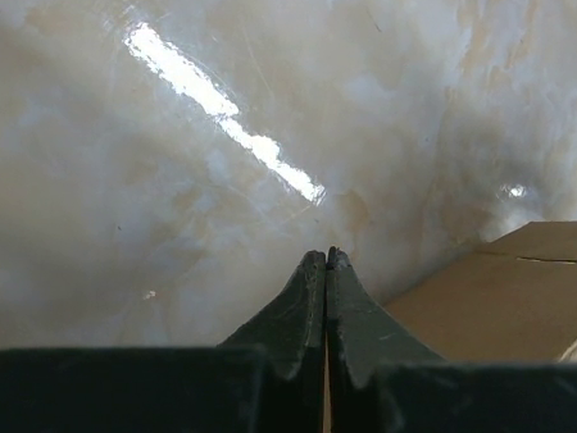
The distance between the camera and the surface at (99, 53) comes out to 6 inches.
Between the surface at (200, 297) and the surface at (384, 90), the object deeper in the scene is the surface at (384, 90).
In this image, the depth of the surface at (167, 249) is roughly 7 inches.
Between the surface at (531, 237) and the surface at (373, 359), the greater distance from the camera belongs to the surface at (531, 237).
